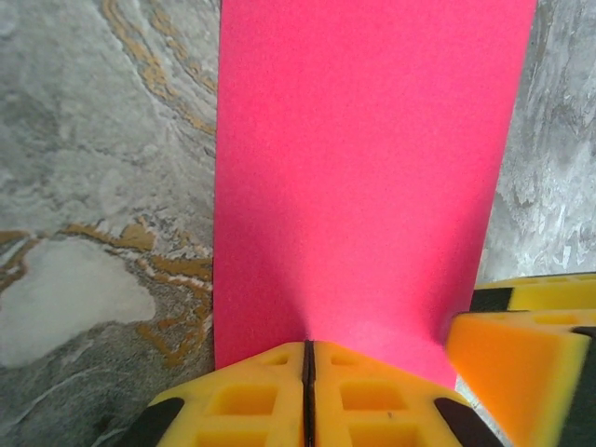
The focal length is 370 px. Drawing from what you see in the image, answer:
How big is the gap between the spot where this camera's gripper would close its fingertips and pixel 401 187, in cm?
5.2

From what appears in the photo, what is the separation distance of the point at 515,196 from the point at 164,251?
180mm

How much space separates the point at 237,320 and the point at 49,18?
0.058 meters

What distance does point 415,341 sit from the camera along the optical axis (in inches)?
4.68

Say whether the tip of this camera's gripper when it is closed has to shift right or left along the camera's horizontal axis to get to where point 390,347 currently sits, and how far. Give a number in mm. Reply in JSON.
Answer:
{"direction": "right", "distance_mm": 26}

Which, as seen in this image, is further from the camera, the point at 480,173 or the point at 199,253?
the point at 480,173

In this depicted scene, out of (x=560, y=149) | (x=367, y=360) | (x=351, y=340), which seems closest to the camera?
(x=367, y=360)

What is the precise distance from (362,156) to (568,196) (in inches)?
9.97

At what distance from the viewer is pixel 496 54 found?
110 millimetres

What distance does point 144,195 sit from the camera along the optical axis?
5.8cm

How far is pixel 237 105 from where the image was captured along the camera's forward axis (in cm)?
6.6

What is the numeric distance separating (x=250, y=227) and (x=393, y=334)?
2.50 inches

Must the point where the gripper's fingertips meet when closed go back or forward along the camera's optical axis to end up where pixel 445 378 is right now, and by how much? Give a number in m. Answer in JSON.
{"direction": "forward", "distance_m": 0.040}

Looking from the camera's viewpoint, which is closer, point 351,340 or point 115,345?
point 115,345

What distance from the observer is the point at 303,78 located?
73mm

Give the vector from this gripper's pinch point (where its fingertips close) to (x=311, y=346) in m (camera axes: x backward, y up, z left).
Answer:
(0.009, 0.007, -0.001)

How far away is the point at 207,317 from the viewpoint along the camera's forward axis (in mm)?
72

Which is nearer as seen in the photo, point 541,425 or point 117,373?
point 117,373

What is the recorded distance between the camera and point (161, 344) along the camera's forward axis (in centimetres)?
6.6

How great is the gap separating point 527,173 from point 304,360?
169 millimetres

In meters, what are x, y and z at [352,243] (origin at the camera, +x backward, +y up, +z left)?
(-0.093, -0.005, -0.013)

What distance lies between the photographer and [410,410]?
0.060 meters

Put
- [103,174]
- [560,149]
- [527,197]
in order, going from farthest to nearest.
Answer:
[560,149] > [527,197] > [103,174]

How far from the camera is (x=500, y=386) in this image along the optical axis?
9.7cm

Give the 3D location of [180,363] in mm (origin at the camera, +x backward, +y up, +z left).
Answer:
(-70, -27, 24)

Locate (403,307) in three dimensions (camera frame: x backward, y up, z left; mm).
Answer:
(-112, -26, -31)

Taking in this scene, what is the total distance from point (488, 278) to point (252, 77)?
16.5cm
